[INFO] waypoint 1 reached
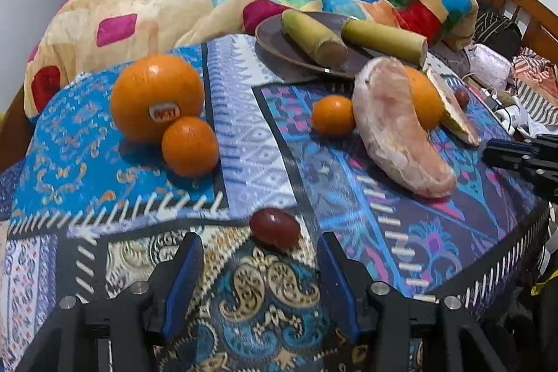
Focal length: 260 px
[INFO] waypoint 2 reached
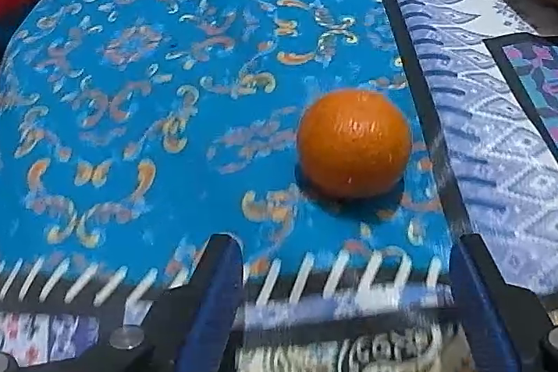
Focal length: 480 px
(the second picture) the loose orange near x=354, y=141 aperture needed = 3.5 cm
